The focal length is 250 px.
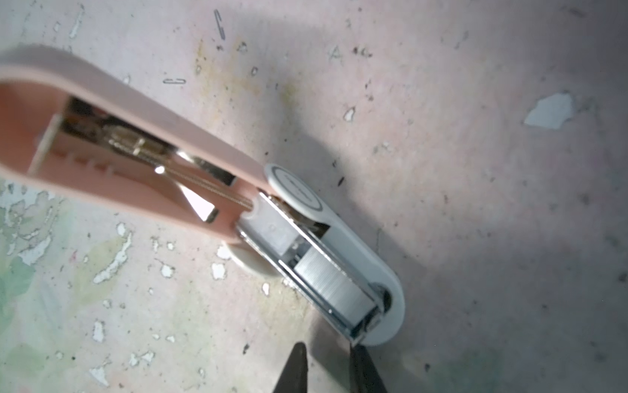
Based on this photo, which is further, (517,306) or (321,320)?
(321,320)

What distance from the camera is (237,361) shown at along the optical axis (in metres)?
0.112

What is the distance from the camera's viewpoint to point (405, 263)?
0.087 m

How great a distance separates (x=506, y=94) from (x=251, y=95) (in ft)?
0.293

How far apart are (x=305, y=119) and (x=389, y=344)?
8.5 centimetres

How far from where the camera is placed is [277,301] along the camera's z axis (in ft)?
0.342

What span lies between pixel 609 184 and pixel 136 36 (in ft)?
0.617

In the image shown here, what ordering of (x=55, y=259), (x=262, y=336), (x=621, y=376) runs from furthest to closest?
(x=55, y=259)
(x=262, y=336)
(x=621, y=376)

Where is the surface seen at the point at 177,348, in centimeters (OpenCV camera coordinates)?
(-6.7, 7.0, 12.4)

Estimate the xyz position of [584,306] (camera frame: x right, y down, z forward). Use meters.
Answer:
(0.081, 0.030, 0.070)

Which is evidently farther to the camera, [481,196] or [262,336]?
[262,336]

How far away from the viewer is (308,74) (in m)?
0.098

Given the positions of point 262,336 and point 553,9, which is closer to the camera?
point 553,9

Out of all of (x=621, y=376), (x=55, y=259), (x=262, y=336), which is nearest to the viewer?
(x=621, y=376)

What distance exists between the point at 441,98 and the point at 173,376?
0.543 feet

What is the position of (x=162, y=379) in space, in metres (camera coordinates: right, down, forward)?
(-0.077, 0.088, 0.128)

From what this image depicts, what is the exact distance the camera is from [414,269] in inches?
3.38

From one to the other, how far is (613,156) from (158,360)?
0.195 m

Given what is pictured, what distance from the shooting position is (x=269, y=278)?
0.344 feet

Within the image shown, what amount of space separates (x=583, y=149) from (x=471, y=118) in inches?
1.21

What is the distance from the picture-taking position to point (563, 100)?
0.234 ft

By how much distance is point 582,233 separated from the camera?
0.230 ft

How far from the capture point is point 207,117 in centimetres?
11.4
